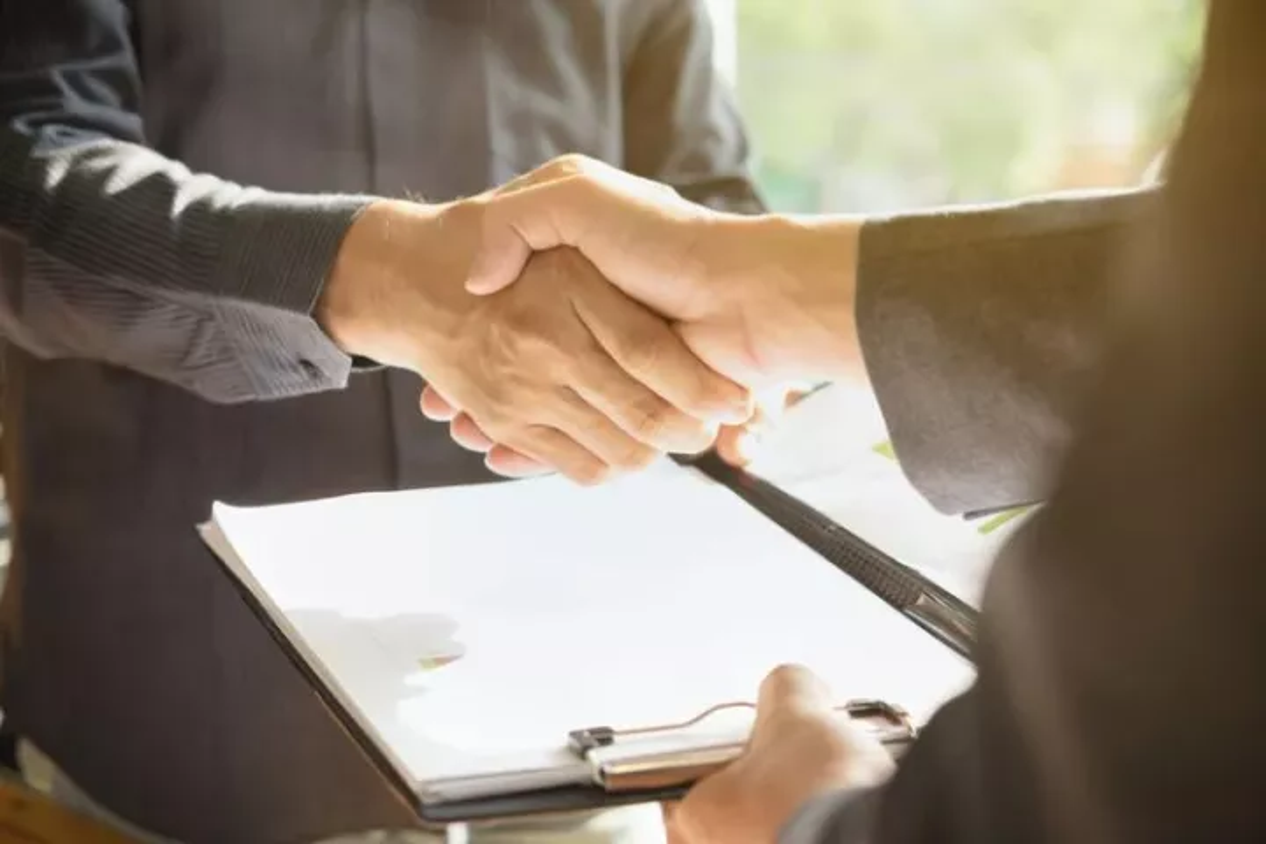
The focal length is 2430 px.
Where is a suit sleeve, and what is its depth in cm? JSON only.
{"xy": [987, 338], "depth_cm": 90.3}
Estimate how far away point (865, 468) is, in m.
1.161
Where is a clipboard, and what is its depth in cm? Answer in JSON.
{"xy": [589, 746], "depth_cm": 88.9}
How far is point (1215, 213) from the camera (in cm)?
67.1
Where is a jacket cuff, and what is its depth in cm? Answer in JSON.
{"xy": [283, 289], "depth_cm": 114.8}
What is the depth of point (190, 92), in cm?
124.5
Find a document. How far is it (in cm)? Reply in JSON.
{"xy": [556, 616], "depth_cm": 103.2}
